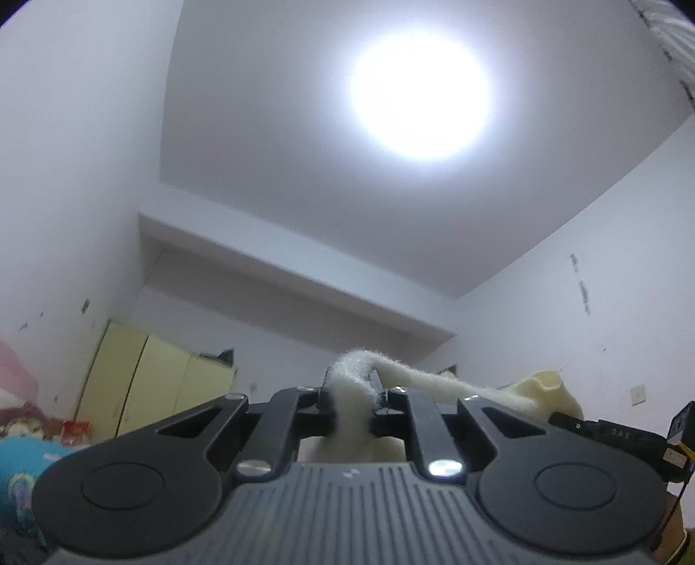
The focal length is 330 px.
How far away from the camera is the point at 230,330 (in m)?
2.923

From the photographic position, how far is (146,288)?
9.059 feet

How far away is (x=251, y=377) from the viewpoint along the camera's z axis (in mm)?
2806

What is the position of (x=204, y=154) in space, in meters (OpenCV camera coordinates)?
(-1.141, -1.112, 2.167)

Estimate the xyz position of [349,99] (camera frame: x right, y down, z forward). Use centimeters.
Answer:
(-1.6, -120.9, 173.5)

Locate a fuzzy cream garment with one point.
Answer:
[435, 385]

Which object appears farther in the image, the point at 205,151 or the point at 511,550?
the point at 205,151

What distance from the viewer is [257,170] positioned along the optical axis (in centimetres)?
227.4

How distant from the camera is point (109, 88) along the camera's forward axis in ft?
3.508

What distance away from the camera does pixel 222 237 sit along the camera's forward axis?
251.0 cm

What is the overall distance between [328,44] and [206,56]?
0.799 metres

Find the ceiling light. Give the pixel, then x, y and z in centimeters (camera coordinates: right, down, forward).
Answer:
(419, 91), at (39.7, -121.8, 163.0)

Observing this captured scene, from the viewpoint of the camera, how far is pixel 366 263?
293.6 centimetres

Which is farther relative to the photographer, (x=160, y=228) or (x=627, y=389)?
(x=160, y=228)

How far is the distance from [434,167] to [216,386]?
7.330 ft

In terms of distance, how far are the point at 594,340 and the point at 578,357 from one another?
152mm

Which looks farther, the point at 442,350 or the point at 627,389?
the point at 442,350

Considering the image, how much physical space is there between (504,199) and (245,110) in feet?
6.369

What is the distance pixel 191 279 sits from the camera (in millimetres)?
2969
